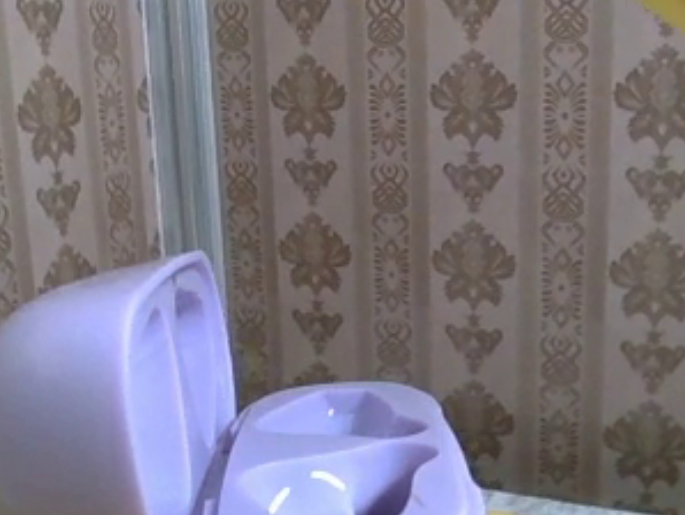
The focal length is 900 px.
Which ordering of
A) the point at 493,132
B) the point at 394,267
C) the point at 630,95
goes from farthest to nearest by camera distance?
1. the point at 394,267
2. the point at 493,132
3. the point at 630,95

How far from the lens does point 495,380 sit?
29.12 inches

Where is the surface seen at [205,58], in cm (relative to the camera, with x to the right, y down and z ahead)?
(-11.8, -17.1, 76.7)

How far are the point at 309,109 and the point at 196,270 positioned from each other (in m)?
0.676

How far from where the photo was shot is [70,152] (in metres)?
0.676

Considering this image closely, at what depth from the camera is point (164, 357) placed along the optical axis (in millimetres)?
69

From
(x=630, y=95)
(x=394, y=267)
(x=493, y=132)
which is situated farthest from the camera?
(x=394, y=267)

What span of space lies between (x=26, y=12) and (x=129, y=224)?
199 millimetres

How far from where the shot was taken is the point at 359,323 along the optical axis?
778 mm

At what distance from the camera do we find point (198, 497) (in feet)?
0.231

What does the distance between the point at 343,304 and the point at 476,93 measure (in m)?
0.217

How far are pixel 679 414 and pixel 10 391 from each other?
0.693 m

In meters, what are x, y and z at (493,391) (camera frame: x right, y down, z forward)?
(0.124, 0.111, 0.743)

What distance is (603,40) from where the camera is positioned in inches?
25.27

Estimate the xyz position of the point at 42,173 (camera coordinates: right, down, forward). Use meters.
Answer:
(-0.219, -0.061, 0.651)

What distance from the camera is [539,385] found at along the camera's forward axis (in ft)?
2.382

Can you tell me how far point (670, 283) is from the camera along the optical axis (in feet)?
2.183

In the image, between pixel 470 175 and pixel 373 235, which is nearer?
pixel 470 175

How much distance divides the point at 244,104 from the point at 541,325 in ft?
1.018

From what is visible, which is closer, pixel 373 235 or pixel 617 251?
pixel 617 251

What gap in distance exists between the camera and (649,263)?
0.668m

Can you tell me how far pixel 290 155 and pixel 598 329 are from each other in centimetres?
29.0
